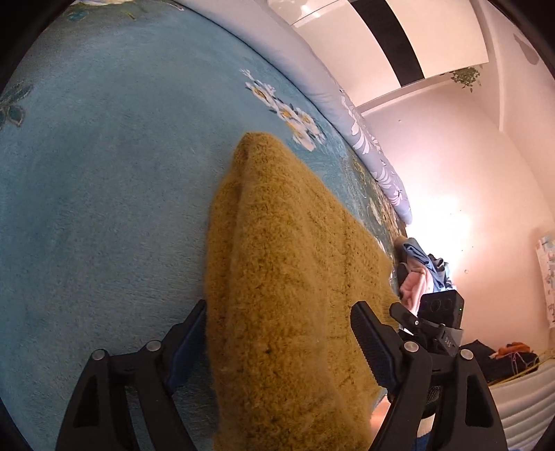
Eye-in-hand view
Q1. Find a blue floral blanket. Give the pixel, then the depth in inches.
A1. (104, 208), 3.2 inches

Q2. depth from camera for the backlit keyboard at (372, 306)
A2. no backlit keyboard in this image

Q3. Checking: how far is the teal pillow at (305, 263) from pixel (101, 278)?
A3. no teal pillow visible

